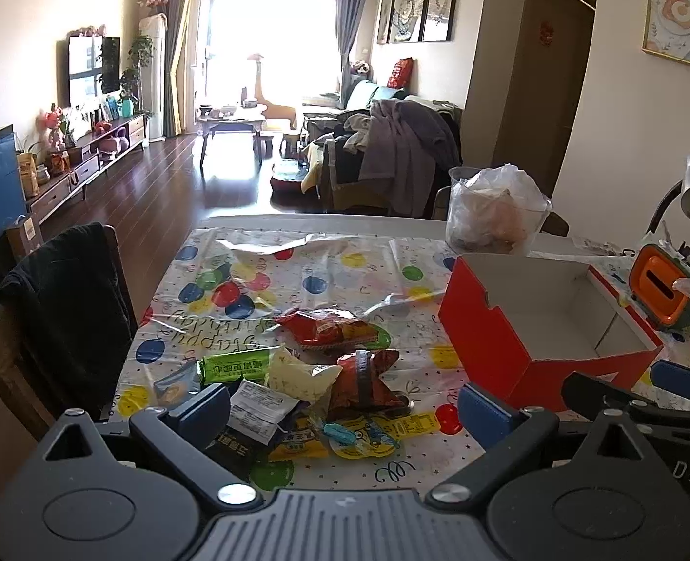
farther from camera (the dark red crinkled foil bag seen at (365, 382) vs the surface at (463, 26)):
The surface at (463, 26)
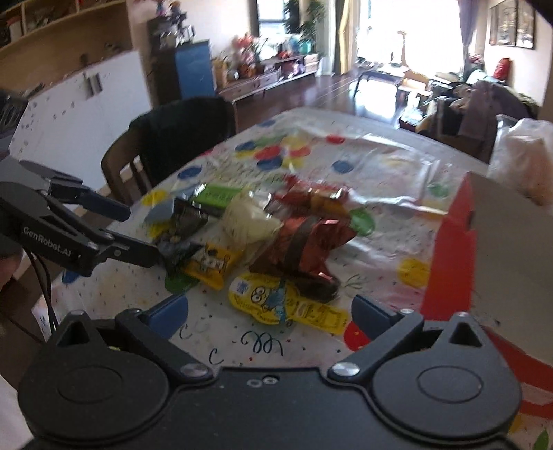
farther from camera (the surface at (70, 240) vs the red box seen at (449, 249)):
The red box seen at (449, 249)
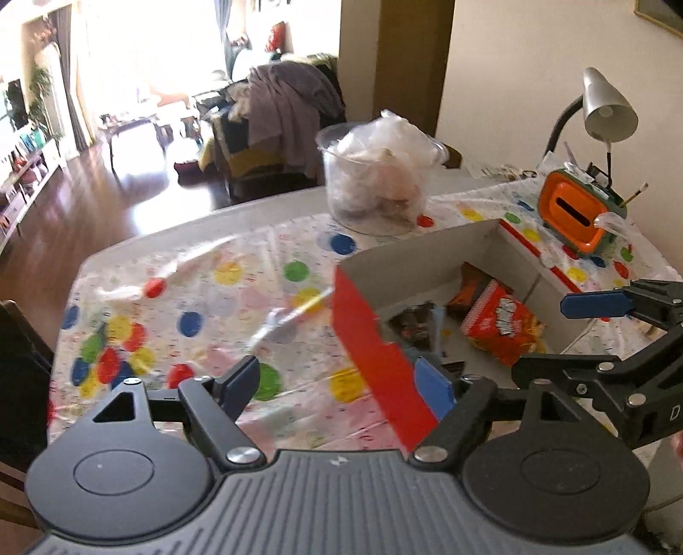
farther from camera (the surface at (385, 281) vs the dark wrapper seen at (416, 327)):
The surface at (385, 281)
